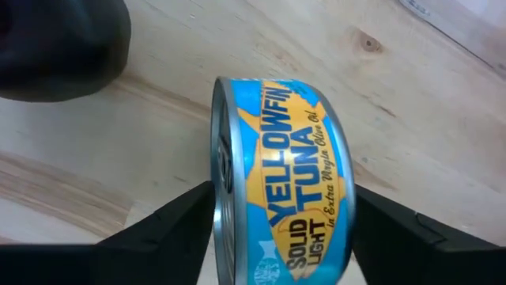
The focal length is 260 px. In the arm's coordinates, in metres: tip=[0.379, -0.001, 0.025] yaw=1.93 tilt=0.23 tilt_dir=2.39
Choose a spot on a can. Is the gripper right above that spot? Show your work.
Can: pixel (281, 170)
Where the gripper would land: (278, 189)
Offset right in the picture ≈ -0.009 m
Offset up in the picture ≈ 0.022 m
Picture right, in the arm's axes = (cos(yaw), sin(yaw)) = (cos(1.93), sin(1.93)) = (-0.352, 0.936)
Picture up, in the arm's axes = (-sin(yaw), cos(yaw)) = (-0.936, -0.352)
Move = offset right × picture right + offset up × picture up = -0.009 × (-0.352, 0.936) + 0.022 × (-0.936, -0.352) = (-0.017, -0.016) m
New position = tip + move = (0.379, -0.001) + (-0.017, -0.016) = (0.362, -0.017) m
Length of the move = √((-0.017)² + (-0.016)²) = 0.023 m
Lined up (within 0.02 m)? 0.023 ≥ 0.02, so no
